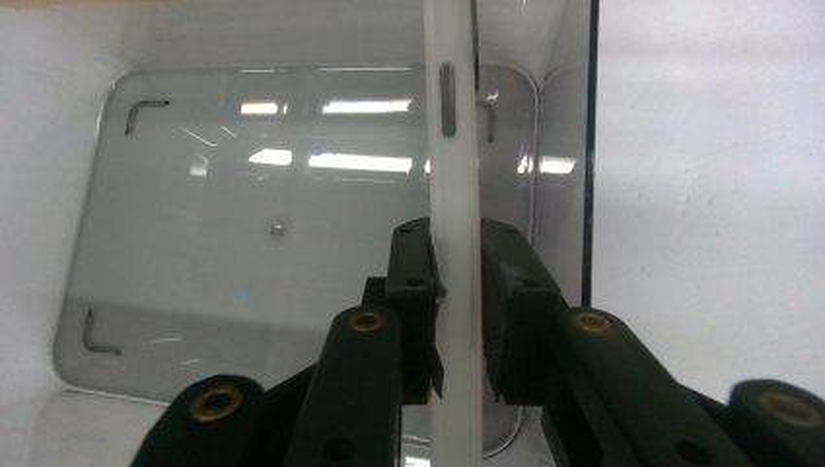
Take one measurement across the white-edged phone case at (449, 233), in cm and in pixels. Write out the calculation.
Actual span ≈ 1.0 cm
Opposite edges: (430, 233), (479, 233)
Span in pixels = 479 - 430 = 49 px
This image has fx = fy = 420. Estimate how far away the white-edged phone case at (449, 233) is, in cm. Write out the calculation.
Depth = focal length * actual span / span in pixels = 420 * 1.0 / 49 = 8.6 cm
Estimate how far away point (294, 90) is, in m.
0.206
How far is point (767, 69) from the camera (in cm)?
16.7
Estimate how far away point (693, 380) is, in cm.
15.5
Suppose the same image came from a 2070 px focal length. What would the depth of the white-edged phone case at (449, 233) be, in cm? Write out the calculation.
Depth = focal length * actual span / span in pixels = 2070 * 1.0 / 49 = 42.2 cm
